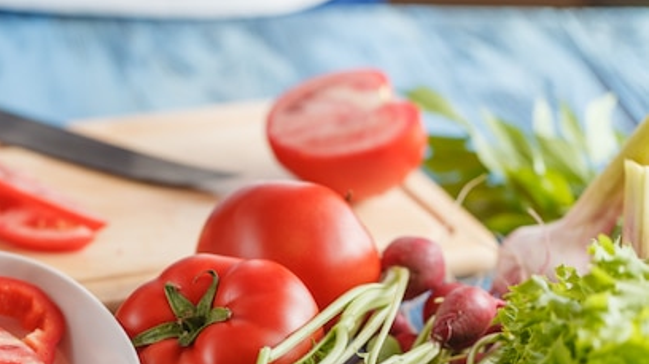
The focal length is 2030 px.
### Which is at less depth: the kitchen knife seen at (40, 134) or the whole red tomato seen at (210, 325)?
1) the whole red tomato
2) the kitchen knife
1) the whole red tomato

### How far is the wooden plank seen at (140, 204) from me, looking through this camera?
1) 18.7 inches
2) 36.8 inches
2) 36.8 inches

